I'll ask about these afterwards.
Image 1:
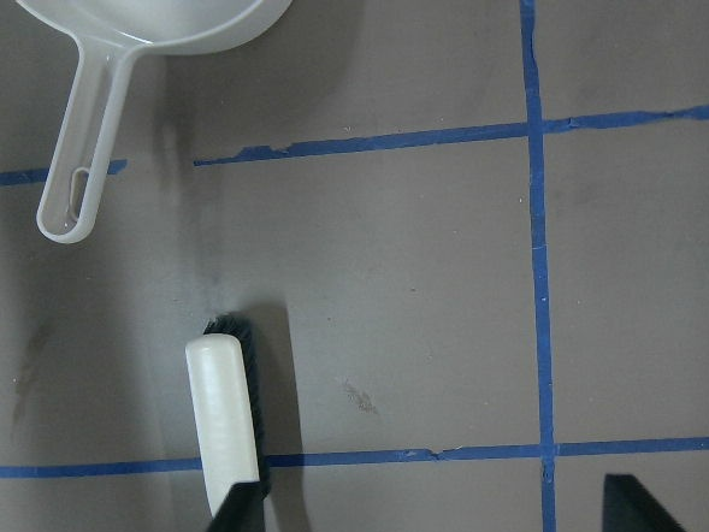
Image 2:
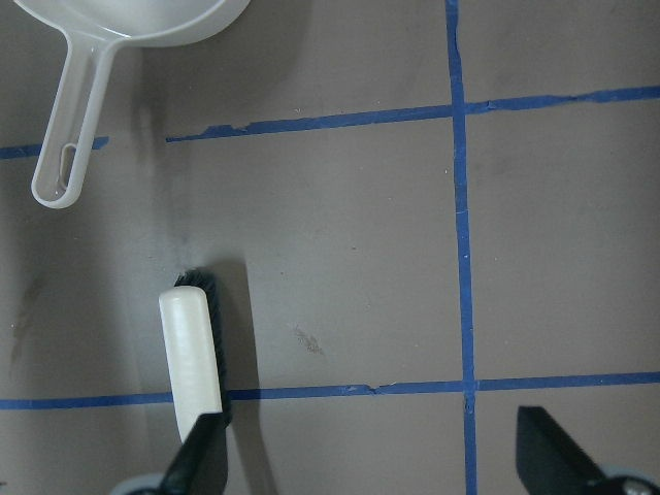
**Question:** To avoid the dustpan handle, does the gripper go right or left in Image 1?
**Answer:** right

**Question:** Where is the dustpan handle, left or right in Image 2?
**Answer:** left

